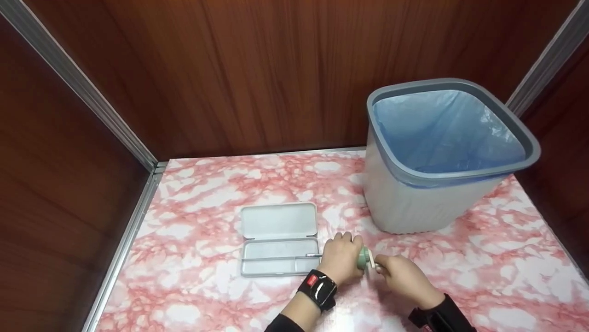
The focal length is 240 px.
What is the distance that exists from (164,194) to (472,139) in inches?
33.67

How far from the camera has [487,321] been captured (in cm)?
50.1

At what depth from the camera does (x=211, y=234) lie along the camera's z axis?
2.263ft

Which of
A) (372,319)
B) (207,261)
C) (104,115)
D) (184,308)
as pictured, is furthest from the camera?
(104,115)

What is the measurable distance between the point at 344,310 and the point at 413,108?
0.48 m

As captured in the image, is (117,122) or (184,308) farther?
(117,122)

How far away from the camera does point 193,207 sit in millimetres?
751

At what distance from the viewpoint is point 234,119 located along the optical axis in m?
0.77

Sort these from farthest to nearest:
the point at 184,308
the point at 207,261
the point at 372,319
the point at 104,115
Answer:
the point at 104,115 > the point at 207,261 > the point at 184,308 > the point at 372,319

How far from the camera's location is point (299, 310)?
43.0 centimetres

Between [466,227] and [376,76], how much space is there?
0.46m

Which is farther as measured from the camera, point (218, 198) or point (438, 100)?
point (218, 198)

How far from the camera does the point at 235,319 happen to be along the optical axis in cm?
55.2

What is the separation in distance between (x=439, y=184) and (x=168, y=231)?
2.280 ft

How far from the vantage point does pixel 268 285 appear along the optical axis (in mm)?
588

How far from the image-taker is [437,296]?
42.2cm

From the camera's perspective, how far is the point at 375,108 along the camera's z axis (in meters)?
0.53

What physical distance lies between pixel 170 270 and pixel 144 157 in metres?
0.44

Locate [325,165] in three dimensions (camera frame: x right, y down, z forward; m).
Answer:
(0.117, -0.007, 0.793)

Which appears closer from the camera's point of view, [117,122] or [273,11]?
[273,11]

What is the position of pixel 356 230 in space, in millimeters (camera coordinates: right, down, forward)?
(178, 167, 647)

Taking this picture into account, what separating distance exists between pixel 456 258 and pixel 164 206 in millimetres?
822

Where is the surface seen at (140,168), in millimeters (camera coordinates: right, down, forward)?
(-546, 2, 889)
